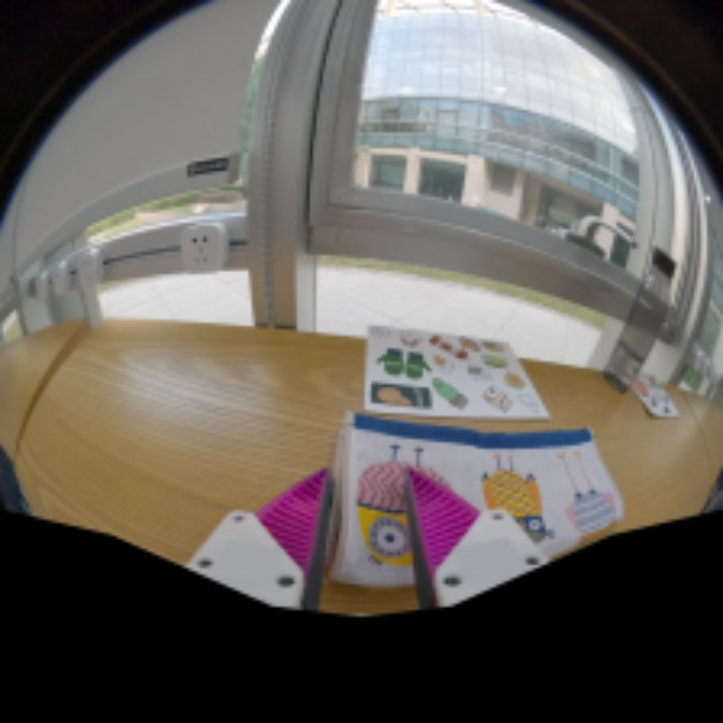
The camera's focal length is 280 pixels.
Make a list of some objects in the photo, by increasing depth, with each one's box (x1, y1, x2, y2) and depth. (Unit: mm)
1. small printed card: [365, 326, 549, 420]; 307 mm
2. white power outlet: [181, 223, 229, 274]; 310 mm

